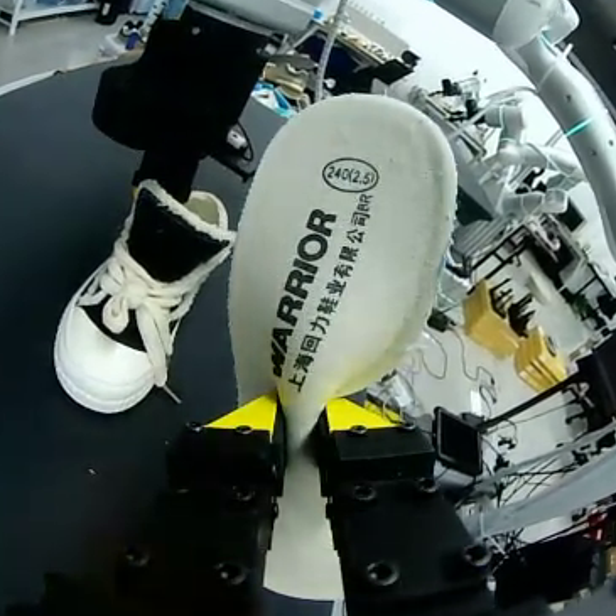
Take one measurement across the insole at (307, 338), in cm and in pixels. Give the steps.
True size ≈ 5.4 cm
Opposite edges: (229, 317), (396, 362)
Apparent size = √((396 - 229)² + (362 - 317)²) = 173 px
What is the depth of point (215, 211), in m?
0.385
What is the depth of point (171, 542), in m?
0.049
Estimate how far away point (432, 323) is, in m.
2.061
